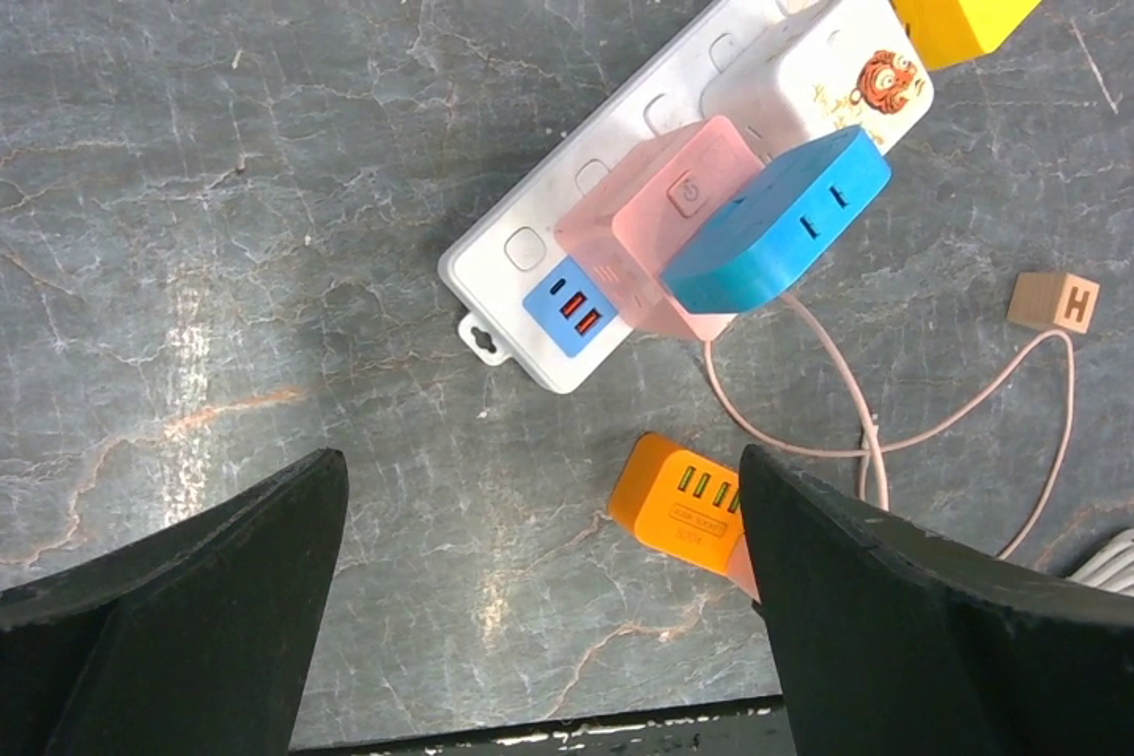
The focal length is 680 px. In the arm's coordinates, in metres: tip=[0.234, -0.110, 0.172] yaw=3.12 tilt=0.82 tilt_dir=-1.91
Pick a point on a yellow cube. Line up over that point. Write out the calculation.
Yellow cube: at (958, 30)
Spot straight below the gripper: (426, 381)
Gap right in the picture ≈ 0.197 m
Gap up in the picture ≈ 0.139 m
Picture right, in the arm's axes = (cos(yaw), sin(yaw)) = (cos(3.12), sin(3.12)) = (-1.000, 0.022)
Picture up, in the arm's axes = (-sin(yaw), cos(yaw)) = (-0.022, -1.000)
Move = gap right · picture right + gap up · picture up = 0.197 · (-1.000, 0.022) + 0.139 · (-0.022, -1.000) = (-0.200, -0.135) m
Goal = tip + move = (0.234, -0.110) + (-0.200, -0.135) = (0.034, -0.245) m
Length of the move = √((-0.200)² + (-0.135)²) = 0.241 m
Lined up already (within 0.02 m)? 0.241 ≥ 0.02, so no
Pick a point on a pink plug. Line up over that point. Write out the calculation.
Pink plug: at (684, 172)
Spot straight below the gripper: (426, 381)
Gap right in the picture ≈ 0.076 m
Gap up in the picture ≈ 0.079 m
Picture right, in the arm's axes = (cos(yaw), sin(yaw)) = (cos(3.12), sin(3.12)) = (-1.000, 0.022)
Picture up, in the arm's axes = (-sin(yaw), cos(yaw)) = (-0.022, -1.000)
Move = gap right · picture right + gap up · picture up = 0.076 · (-1.000, 0.022) + 0.079 · (-0.022, -1.000) = (-0.078, -0.077) m
Goal = tip + move = (0.234, -0.110) + (-0.078, -0.077) = (0.156, -0.187) m
Length of the move = √((-0.078)² + (-0.077)²) = 0.110 m
Lined up already (within 0.02 m)? 0.110 ≥ 0.02, so no
